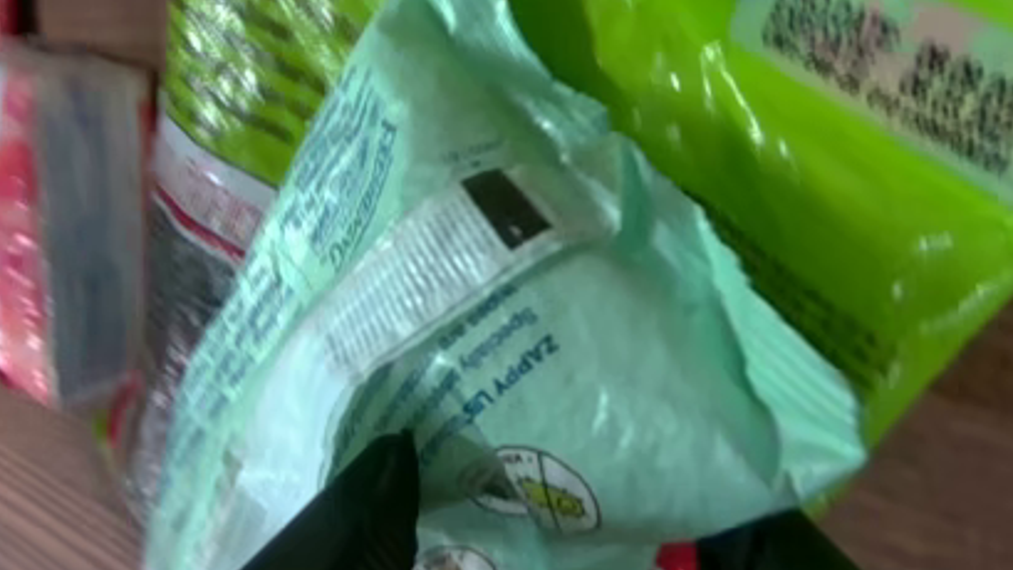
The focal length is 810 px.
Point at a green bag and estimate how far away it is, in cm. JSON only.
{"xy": [900, 95], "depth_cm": 9.2}
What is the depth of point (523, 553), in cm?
9.0
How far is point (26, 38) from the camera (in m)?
0.196
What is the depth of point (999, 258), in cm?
9.0
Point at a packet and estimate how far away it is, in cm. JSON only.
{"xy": [30, 115], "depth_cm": 15.5}
